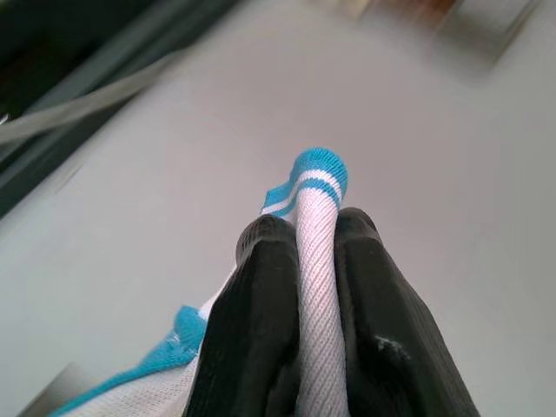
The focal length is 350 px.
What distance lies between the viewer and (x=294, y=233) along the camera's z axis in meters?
0.077

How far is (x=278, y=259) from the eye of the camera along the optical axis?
6.4 cm

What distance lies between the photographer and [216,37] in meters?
0.821

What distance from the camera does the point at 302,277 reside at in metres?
0.068

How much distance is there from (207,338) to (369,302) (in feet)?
0.088

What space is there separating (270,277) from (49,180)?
2.227 ft

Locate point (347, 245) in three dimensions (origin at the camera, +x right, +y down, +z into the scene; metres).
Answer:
(0.014, 0.009, 0.071)

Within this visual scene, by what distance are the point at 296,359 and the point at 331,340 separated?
0.010 m

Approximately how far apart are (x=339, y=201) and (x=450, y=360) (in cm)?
4.1

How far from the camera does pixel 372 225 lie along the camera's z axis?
8.0 centimetres

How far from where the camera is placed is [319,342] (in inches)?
2.42

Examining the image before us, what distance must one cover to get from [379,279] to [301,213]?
0.025 meters

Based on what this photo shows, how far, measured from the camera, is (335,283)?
6.9cm

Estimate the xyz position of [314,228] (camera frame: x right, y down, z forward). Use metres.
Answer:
(0.008, 0.005, 0.076)

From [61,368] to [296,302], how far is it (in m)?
0.572

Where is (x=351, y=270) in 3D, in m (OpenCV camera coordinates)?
(0.014, 0.012, 0.065)

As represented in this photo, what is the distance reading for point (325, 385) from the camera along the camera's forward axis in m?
0.058

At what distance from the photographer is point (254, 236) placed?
7.2 centimetres
